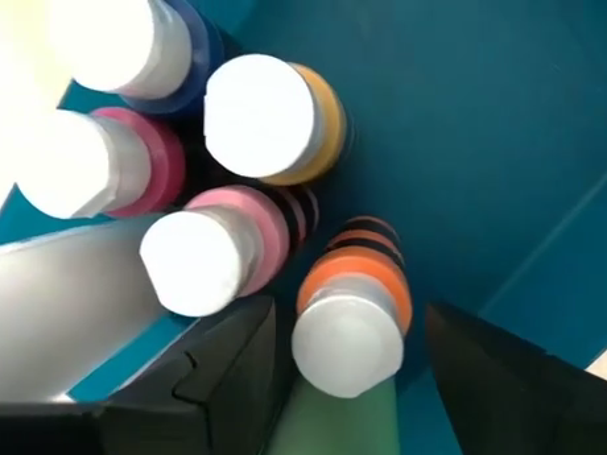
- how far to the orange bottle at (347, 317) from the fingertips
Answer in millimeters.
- roughly 10 millimeters
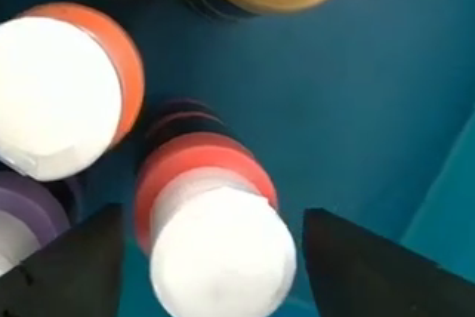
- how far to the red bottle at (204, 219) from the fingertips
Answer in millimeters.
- roughly 26 millimeters
